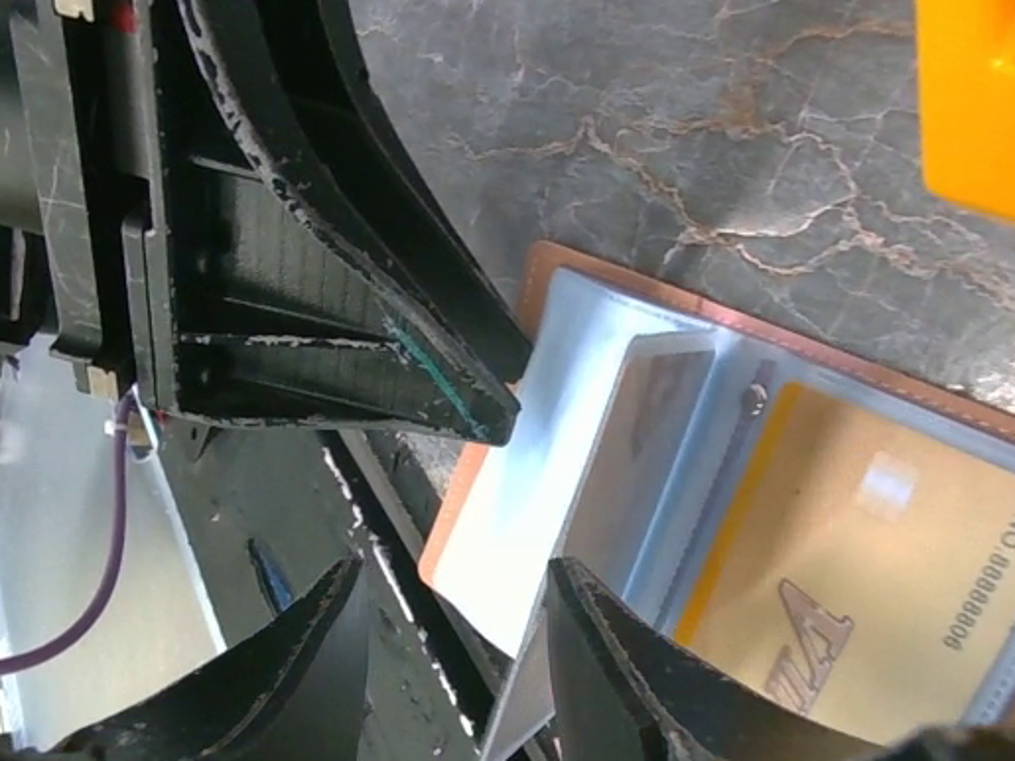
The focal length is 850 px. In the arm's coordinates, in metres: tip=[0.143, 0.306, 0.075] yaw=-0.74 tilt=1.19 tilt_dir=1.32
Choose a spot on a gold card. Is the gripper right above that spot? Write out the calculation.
Gold card: at (889, 541)
Spot straight below the gripper: (670, 567)
Error right in the image ≈ 0.048 m
Error up in the image ≈ 0.006 m
Image right, in the arm's axes = (cos(yaw), sin(yaw)) = (cos(-0.74), sin(-0.74)) = (0.738, -0.674)
Image up, in the arm's axes = (-sin(yaw), cos(yaw)) = (0.674, 0.738)
Move = error right × image right + error up × image up = 0.048 × (0.738, -0.674) + 0.006 × (0.674, 0.738) = (0.039, -0.028) m
Goal = tip + move = (0.143, 0.306) + (0.039, -0.028) = (0.182, 0.278) m
Distance to move = √(0.039² + (-0.028)²) = 0.048 m
Lined up (within 0.02 m)? 0.048 ≥ 0.02, so no
